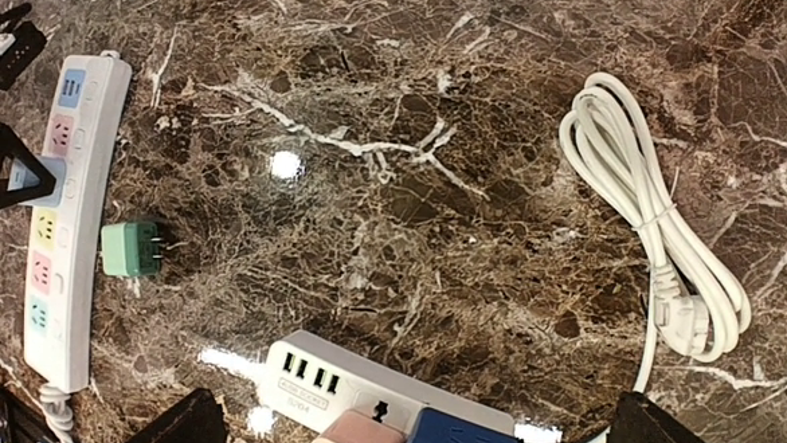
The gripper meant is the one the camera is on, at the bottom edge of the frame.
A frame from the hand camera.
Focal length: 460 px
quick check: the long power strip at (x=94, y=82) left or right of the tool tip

left

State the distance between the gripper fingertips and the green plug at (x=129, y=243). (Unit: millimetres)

294

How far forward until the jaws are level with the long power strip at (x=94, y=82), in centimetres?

25.8

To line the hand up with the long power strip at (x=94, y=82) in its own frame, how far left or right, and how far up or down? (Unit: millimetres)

left 270 and up 34

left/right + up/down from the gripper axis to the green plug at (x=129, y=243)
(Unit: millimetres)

left 215 and down 76

